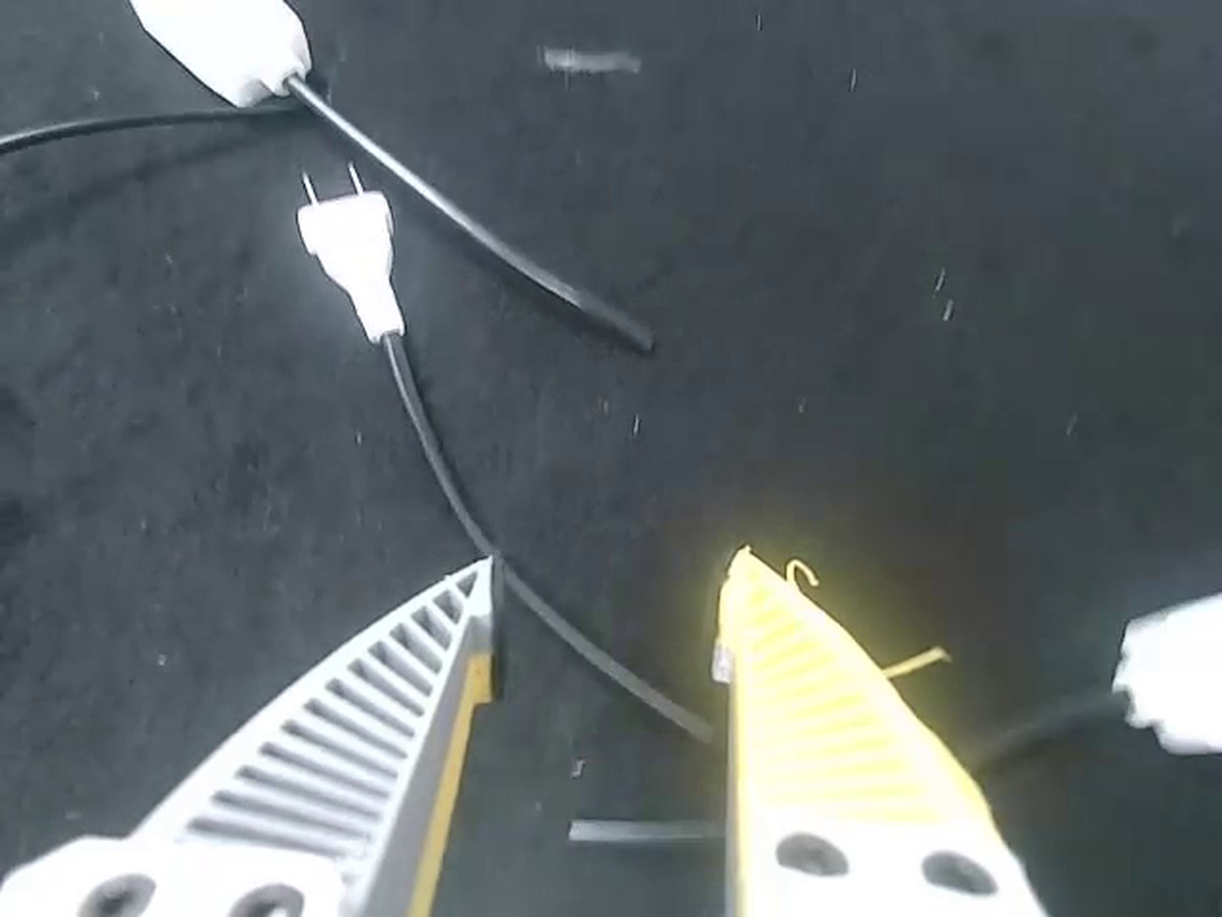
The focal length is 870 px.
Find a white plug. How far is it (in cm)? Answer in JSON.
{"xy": [1169, 669], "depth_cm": 19.2}
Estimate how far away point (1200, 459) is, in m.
0.230
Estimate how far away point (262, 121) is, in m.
0.249
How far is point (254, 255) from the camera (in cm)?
23.1
